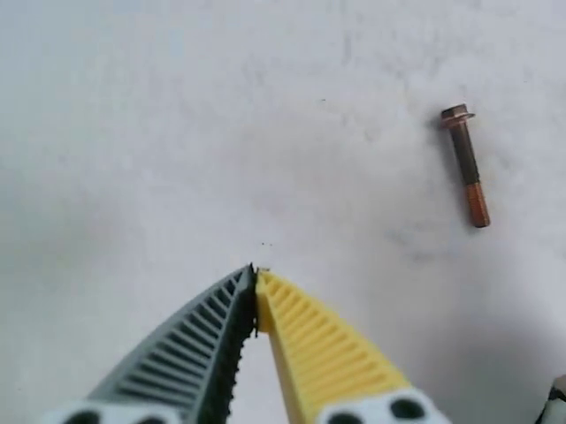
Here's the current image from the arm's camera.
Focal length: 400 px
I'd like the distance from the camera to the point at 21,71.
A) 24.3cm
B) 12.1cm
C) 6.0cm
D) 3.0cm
A
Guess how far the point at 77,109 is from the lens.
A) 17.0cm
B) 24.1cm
B
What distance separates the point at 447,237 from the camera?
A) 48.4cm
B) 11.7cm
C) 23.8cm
C
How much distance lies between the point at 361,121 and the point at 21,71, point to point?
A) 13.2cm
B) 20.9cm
B
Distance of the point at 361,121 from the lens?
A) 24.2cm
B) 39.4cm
A
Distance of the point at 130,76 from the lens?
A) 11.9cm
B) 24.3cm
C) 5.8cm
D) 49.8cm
B
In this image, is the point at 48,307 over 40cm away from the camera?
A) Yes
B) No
B
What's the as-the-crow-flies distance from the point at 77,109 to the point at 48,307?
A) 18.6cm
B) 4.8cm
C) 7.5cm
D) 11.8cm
D
